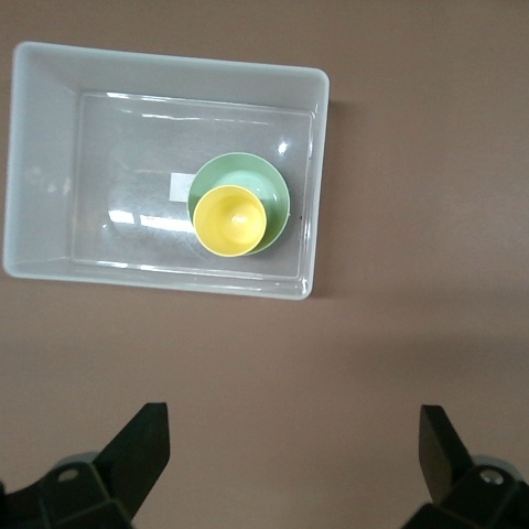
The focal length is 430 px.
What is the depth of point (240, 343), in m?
0.548
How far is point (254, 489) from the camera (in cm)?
55.7
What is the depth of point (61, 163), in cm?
51.4
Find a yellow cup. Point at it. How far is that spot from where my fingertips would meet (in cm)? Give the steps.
Where the fingertips would meet: pixel (294, 430), depth ~ 16.4 cm
Yellow cup: pixel (230, 214), depth ~ 48.4 cm
Ahead = object depth - fingertip depth = 48.4 - 16.4 = 32.0 cm
Right of the fingertips ~ -9.1 cm
Down from the fingertips ~ -12.4 cm
Distance = sqrt(ahead**2 + right**2 + down**2) = sqrt(32.0**2 + (-9.1)**2 + (-12.4)**2) = 35.5 cm
